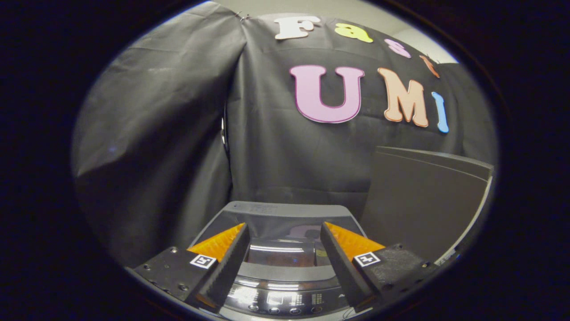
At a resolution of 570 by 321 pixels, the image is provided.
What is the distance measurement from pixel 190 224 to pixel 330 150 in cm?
56.9

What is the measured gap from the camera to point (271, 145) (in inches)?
19.60

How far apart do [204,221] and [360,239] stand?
49.9cm

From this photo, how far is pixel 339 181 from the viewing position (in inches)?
19.94

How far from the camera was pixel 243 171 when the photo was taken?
515 millimetres

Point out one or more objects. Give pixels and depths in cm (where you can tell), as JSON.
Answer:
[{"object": "black cloth wall", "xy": [169, 133], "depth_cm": 28.7}, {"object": "curved control panel", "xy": [280, 303]}, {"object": "grey raised back strip", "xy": [285, 208]}, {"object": "glossy lid", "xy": [285, 256]}]

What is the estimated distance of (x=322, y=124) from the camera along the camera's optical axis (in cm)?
47.3

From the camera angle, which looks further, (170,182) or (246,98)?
(246,98)

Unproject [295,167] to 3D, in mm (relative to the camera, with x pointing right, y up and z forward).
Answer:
(24, -6, 508)

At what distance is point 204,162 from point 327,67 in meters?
0.596

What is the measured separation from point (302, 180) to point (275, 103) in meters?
0.326

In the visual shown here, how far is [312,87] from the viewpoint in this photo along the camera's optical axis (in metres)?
0.441

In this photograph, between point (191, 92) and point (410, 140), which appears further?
point (410, 140)

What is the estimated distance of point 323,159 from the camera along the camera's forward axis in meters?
0.498

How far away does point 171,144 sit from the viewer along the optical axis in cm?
30.4

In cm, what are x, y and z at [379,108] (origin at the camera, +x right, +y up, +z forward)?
(34.0, 25.1, 43.3)

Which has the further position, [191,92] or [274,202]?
[274,202]

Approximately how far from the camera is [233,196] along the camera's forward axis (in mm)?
542
